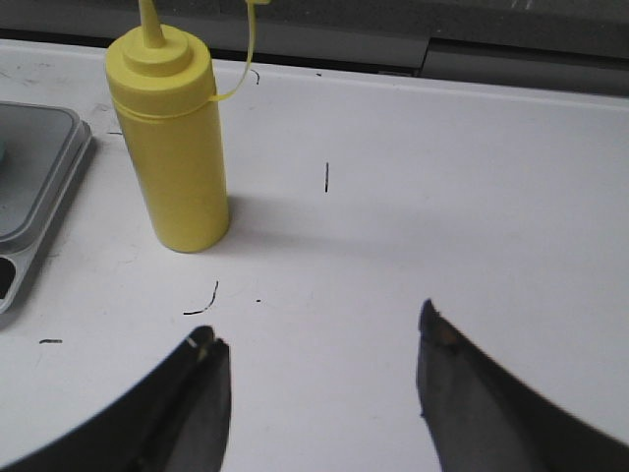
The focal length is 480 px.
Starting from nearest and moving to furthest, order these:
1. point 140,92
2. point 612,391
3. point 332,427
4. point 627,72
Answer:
point 140,92 < point 332,427 < point 612,391 < point 627,72

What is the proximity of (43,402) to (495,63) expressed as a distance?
1.772ft

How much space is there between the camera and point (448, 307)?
0.388m

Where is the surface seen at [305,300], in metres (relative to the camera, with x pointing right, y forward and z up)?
(-0.005, 0.382, -0.060)

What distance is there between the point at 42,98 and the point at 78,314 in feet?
0.836

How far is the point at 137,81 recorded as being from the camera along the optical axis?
0.888 feet

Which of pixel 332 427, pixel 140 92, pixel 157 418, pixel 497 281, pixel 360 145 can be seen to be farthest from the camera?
pixel 360 145

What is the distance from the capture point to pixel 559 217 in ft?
1.486

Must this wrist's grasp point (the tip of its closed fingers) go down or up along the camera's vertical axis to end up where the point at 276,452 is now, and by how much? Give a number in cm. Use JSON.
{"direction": "down", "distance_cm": 11.5}

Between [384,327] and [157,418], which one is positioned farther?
[384,327]

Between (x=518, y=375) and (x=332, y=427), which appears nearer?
(x=332, y=427)

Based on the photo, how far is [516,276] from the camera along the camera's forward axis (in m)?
0.409

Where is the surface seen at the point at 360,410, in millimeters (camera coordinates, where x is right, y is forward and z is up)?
(33, 334, -128)

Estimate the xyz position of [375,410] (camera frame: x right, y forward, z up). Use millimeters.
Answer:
(44, 335, -128)

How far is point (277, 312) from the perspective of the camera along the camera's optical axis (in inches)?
14.69

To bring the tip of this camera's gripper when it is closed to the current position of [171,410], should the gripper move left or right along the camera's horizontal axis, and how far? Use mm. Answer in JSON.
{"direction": "left", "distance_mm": 25}

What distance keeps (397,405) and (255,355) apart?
0.348ft

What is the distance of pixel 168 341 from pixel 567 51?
0.494m

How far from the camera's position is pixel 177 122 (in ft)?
0.943

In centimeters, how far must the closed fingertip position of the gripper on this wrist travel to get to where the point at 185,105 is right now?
20.8

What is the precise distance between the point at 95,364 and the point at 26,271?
86 millimetres

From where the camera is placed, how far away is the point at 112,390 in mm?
328

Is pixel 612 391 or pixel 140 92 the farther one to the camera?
pixel 612 391

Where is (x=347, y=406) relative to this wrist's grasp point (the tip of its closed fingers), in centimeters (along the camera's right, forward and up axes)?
(2.2, 21.8, -9.3)

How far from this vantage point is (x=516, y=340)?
0.374 meters

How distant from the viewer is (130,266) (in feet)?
1.265

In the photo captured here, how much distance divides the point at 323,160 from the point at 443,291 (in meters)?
0.171
